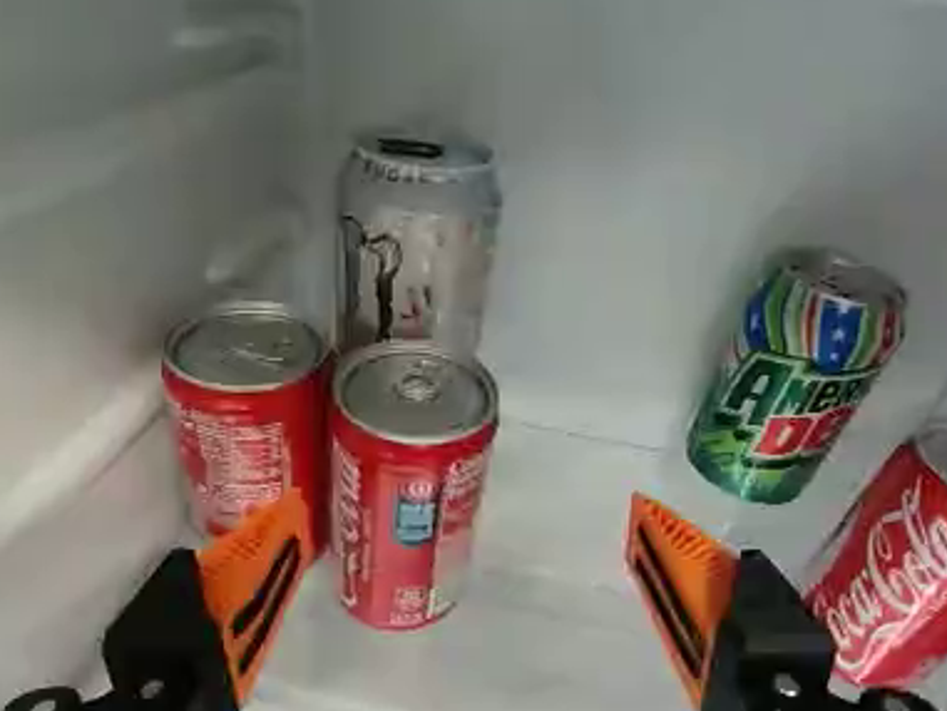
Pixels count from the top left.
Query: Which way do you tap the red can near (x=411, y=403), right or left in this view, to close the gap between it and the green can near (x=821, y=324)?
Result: right
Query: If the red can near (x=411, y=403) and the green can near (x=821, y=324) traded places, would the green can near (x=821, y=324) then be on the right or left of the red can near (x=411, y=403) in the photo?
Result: left
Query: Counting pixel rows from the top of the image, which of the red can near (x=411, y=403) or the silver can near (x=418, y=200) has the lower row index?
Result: the silver can
